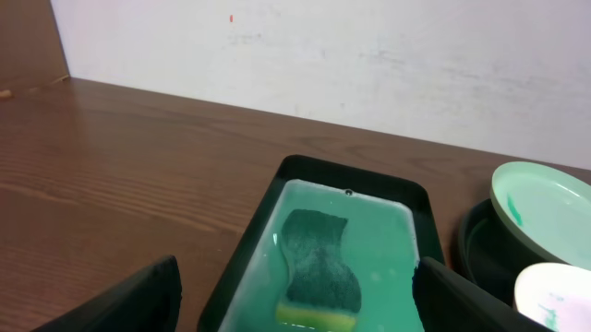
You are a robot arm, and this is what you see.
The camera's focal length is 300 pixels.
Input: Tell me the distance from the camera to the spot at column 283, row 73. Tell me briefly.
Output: About 57.2 cm.
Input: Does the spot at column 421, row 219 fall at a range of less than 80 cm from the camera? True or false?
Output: true
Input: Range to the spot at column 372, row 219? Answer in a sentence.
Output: It's 37.0 cm away.
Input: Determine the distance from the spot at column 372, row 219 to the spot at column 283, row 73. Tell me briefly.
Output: 33.8 cm
